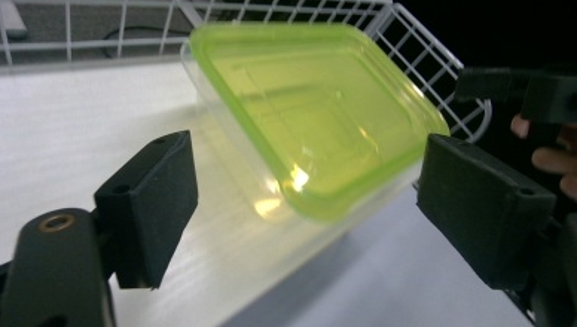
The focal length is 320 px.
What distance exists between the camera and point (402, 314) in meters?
0.42

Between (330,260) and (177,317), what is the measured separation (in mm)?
318

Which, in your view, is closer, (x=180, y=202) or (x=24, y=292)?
(x=24, y=292)

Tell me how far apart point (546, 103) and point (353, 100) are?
0.335ft

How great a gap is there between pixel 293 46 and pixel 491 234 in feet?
0.54

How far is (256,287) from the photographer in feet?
0.48

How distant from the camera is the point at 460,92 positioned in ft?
0.81

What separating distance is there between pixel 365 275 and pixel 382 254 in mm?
52

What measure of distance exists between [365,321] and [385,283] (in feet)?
0.23

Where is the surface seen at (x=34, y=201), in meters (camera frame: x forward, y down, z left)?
(0.129, 0.015, 0.103)

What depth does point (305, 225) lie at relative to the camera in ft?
0.59

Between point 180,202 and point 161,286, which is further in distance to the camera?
point 161,286

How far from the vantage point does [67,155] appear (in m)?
0.15

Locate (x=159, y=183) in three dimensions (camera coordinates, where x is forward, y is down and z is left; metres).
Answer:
(0.080, 0.005, 0.032)

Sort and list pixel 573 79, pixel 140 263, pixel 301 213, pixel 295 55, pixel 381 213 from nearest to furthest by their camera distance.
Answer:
pixel 140 263
pixel 301 213
pixel 573 79
pixel 295 55
pixel 381 213

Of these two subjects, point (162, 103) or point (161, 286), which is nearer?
point (161, 286)

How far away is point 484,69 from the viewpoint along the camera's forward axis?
0.802 ft

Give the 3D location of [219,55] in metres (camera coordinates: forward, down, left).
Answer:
(0.172, -0.058, 0.037)

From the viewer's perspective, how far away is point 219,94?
0.458 ft

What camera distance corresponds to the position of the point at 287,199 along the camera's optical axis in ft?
0.41

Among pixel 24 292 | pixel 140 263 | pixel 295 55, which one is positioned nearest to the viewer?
pixel 24 292

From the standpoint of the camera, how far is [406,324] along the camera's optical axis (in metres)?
0.42
